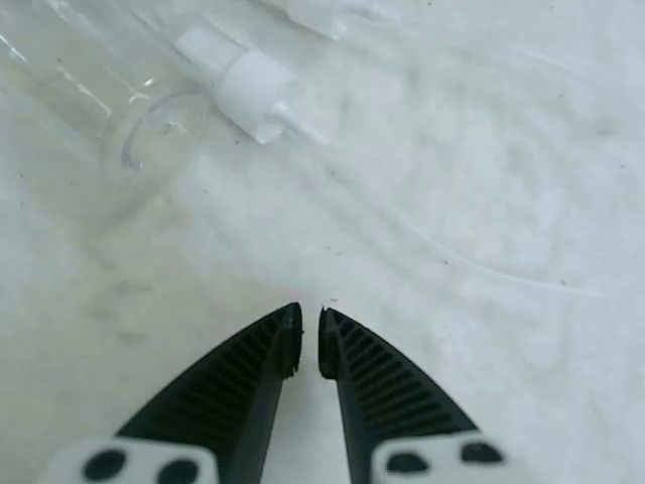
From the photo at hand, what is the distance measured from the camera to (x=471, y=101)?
0.496 ft

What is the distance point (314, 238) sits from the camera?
146 millimetres

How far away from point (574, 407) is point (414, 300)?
0.184 ft

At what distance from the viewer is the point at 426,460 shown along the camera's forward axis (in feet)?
0.246

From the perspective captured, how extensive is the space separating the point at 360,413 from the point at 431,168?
8.6 centimetres

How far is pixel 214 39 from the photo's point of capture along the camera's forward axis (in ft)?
0.473

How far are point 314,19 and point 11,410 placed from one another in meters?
0.155

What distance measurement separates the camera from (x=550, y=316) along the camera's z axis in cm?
14.0

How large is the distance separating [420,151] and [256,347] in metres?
0.083

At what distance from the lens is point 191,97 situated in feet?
0.498

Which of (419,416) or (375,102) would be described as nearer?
(419,416)

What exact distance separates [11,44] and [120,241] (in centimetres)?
8.1

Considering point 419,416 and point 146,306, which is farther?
point 146,306

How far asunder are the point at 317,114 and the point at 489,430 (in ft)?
0.368

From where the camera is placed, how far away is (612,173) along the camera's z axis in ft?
0.479

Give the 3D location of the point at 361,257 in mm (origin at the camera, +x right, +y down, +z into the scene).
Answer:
(9, 5, 144)

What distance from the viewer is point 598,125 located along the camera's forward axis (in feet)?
0.487

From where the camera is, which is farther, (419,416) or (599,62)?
(599,62)

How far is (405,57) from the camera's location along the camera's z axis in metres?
0.154

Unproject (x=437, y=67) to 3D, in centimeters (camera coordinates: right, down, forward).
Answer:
(3.5, -5.9, 15.3)

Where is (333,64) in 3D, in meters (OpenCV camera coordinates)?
(0.000, -0.061, 0.154)
